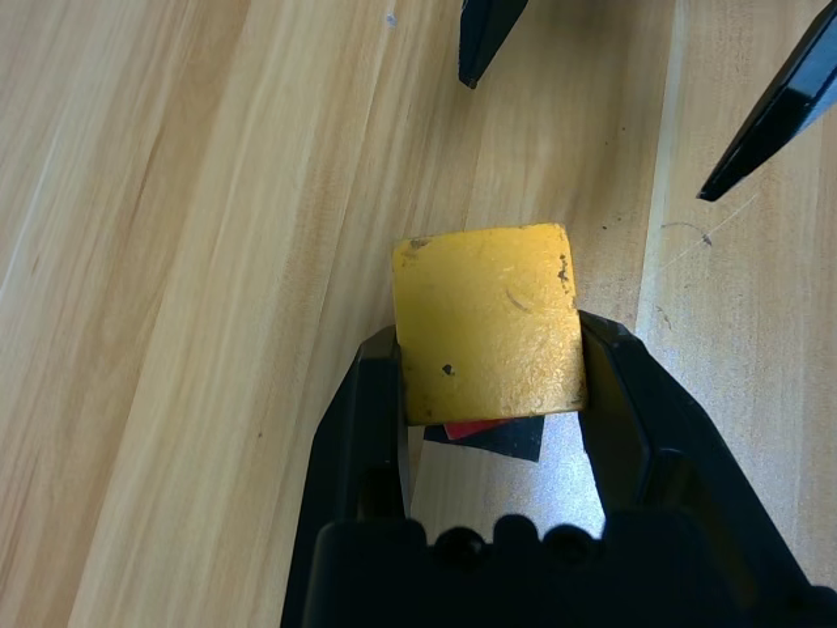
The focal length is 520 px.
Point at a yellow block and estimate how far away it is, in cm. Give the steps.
Location: (487, 314)
Endpoints: (478, 230), (497, 418)
Size in pixels = √((497 - 478)² + (418 - 230)²) = 189 px
Real size ≈ 4.1 cm
Depth = focal length × real size / size in pixels = 520 × 4.1 / 189 = 11.3 cm
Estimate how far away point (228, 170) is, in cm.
25.2
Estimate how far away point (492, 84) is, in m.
0.245
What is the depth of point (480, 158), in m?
0.241
